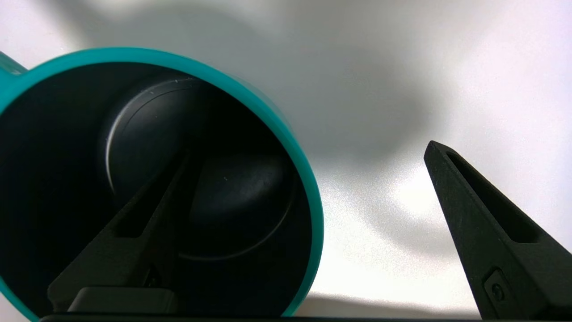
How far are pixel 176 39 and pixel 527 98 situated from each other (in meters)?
0.179

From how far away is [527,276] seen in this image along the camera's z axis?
6.3 cm

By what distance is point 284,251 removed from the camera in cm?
13.9

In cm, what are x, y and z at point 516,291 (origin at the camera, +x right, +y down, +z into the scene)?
(5.3, 3.0, 6.6)

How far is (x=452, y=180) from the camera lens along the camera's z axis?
0.097m

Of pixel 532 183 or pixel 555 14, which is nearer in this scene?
pixel 555 14

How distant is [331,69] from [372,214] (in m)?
0.082

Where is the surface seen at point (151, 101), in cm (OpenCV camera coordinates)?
(-6.7, -3.0, 14.1)

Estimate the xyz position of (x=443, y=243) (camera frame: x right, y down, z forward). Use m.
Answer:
(0.091, 0.047, 0.168)

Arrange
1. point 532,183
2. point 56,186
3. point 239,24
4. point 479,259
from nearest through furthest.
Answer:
point 479,259 → point 56,186 → point 239,24 → point 532,183

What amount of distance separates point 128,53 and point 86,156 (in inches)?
2.81

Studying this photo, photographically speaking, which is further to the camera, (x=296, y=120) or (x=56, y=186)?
(x=296, y=120)

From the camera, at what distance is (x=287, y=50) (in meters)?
0.140

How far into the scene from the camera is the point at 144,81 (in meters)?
0.130

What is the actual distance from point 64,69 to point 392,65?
132 millimetres

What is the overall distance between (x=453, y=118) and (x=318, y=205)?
0.343 ft

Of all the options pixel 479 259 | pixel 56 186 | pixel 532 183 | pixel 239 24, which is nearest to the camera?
pixel 479 259

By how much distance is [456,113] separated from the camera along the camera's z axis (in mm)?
149

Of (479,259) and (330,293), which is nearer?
(479,259)

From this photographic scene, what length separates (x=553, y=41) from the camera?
0.141 m

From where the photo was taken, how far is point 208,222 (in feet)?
0.515

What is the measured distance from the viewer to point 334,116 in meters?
0.149

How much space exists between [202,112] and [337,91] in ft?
0.222
